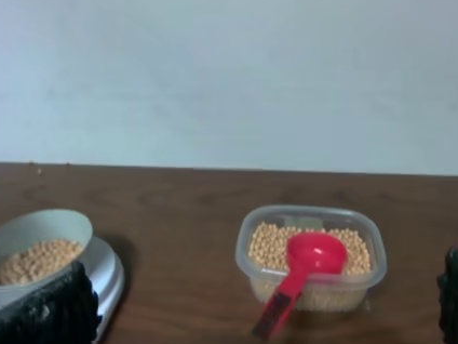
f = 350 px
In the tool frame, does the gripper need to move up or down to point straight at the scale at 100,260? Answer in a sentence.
Move down.
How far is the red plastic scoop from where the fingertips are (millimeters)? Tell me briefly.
About 298 mm.
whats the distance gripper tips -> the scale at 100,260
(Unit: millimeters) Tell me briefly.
About 371 mm.
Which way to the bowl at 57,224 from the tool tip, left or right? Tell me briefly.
Going by the photo, left.
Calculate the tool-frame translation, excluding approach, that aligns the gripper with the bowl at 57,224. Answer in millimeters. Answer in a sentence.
The gripper should go 243 mm left and 161 mm down.
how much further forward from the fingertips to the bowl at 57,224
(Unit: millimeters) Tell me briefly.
About 279 mm.
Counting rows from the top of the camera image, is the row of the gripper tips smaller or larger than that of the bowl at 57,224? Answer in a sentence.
The row number is larger for the gripper tips.
